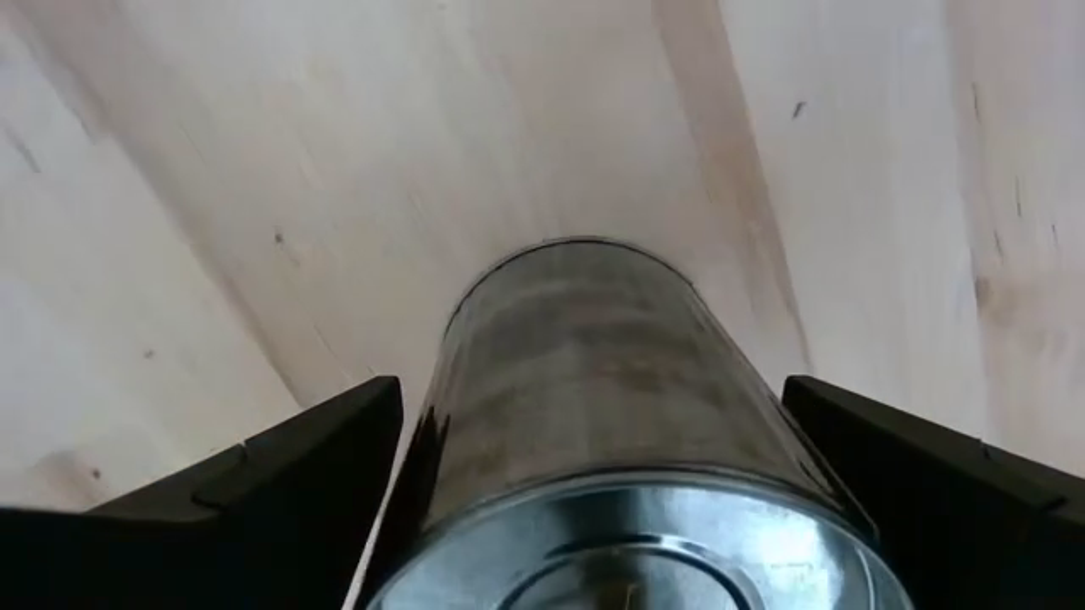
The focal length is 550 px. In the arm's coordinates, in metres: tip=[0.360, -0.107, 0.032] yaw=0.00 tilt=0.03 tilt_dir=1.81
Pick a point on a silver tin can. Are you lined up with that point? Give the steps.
Silver tin can: at (634, 493)
Going straight down, the gripper lands at: (597, 405)
Error right in the picture ~ 0.001 m
Error up in the picture ~ 0.011 m (measured parallel to the ground, though from here the point appears below the landing spot)
Picture right, in the arm's axes = (cos(yaw), sin(yaw)) = (cos(0.00), sin(0.00)) = (1.000, 0.000)
Picture up, in the arm's axes = (-sin(yaw), cos(yaw)) = (0.000, 1.000)
Move = error right * picture right + error up * picture up = 0.001 * (1.000, 0.000) + 0.011 * (0.000, 1.000) = (0.001, 0.011) m
Target = tip + move = (0.360, -0.107) + (0.001, 0.011) = (0.361, -0.096) m
Distance to move = sqrt(0.001**2 + 0.011**2) = 0.011 m
Lined up (within 0.02 m)? 0.011 < 0.02, so yes
